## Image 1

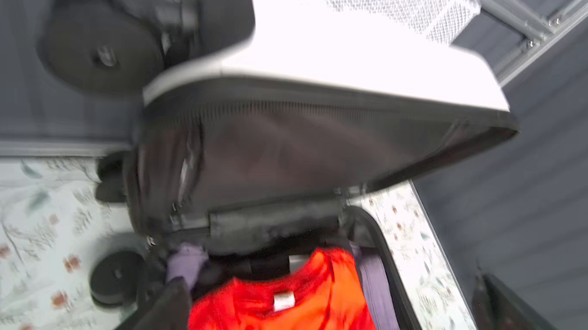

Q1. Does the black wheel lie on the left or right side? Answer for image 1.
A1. left

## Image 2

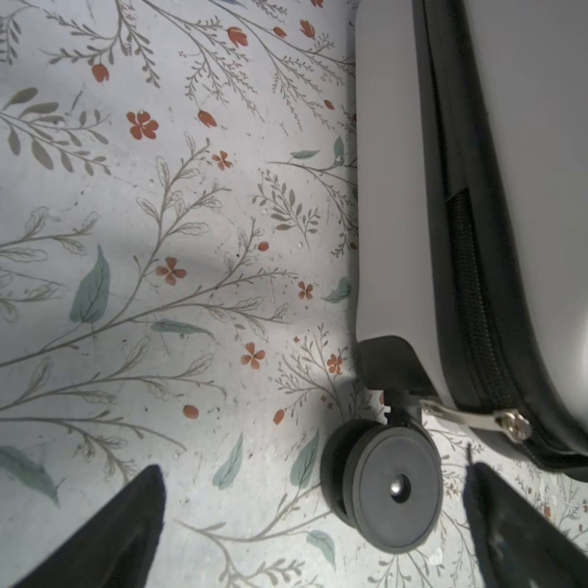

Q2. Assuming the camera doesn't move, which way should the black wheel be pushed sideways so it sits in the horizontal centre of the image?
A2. left

